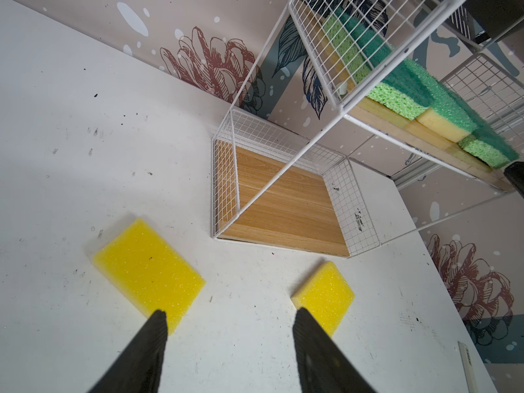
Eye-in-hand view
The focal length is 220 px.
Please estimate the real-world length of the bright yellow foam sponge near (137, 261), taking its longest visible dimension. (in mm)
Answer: 113 millimetres.
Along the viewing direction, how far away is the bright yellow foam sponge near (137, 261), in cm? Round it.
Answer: 25 centimetres.
